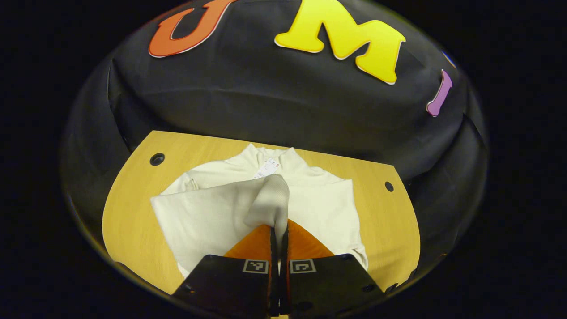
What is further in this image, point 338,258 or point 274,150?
point 274,150

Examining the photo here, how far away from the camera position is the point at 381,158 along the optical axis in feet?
1.665

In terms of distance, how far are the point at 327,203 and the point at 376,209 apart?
190 mm

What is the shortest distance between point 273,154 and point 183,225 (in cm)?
33.2

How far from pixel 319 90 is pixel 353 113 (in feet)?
0.439

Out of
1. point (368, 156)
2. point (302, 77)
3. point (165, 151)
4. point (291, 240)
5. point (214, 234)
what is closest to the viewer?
point (291, 240)

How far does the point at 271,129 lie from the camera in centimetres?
41.2

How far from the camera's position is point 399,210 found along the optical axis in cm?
36.7

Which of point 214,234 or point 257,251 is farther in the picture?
point 214,234

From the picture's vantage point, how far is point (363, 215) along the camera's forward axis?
33.6 centimetres

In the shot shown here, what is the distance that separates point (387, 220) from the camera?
0.333m

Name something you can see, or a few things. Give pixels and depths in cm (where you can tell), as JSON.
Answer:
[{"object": "wooden table", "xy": [130, 208]}, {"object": "cream long-sleeved garment", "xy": [323, 204], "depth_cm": 33.9}]

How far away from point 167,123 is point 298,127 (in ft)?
1.488

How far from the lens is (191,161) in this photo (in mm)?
361

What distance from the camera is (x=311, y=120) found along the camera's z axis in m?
0.387

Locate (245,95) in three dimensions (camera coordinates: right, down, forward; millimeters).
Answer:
(-98, -189, 327)

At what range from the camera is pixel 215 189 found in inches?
10.23

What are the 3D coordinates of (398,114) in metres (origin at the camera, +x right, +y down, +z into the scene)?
(0.360, -0.163, 0.322)
